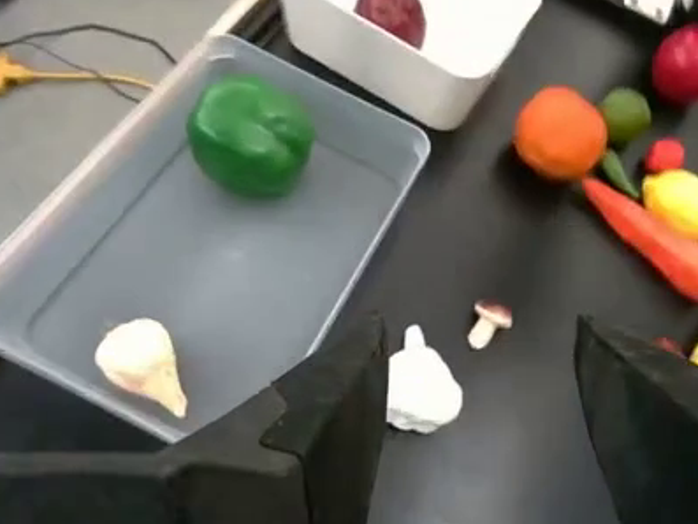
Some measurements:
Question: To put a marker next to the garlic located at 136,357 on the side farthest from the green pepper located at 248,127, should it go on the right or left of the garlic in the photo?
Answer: Left.

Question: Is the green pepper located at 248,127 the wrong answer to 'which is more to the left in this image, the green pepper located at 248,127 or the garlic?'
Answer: Yes.

